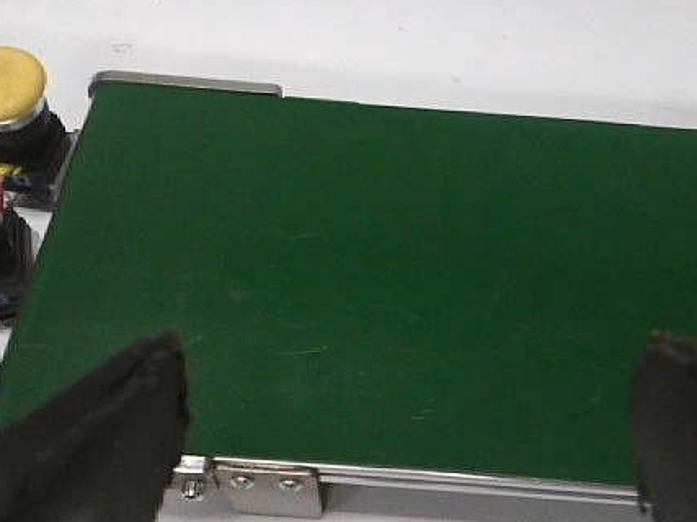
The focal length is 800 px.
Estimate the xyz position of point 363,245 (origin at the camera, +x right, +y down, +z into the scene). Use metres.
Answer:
(0.006, -0.006, 0.301)

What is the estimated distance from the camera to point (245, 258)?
29.9 cm

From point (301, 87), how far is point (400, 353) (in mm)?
193

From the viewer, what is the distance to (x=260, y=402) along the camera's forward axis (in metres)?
0.274

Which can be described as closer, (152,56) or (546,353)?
(546,353)

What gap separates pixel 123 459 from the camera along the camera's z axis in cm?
9.4

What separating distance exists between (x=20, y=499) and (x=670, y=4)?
0.465 metres

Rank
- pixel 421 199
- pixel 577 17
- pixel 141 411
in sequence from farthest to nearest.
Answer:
pixel 577 17 → pixel 421 199 → pixel 141 411

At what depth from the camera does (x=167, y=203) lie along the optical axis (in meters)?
0.310

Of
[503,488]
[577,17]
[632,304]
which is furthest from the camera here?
[577,17]

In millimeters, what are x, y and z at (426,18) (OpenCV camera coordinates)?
(44, -137, 444)

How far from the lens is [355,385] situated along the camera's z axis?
27.6 centimetres

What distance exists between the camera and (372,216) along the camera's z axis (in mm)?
306

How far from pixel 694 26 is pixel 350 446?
32.6 centimetres

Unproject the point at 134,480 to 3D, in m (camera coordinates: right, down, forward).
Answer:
(-0.025, 0.025, 0.098)

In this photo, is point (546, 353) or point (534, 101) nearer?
point (546, 353)

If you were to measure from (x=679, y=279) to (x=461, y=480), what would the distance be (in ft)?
0.364

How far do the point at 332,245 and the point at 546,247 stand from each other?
8.1 centimetres

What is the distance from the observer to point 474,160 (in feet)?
1.041

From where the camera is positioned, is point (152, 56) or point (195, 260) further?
point (152, 56)

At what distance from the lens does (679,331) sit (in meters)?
0.281

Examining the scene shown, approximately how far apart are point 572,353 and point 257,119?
0.155 m

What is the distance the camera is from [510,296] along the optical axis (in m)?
0.290
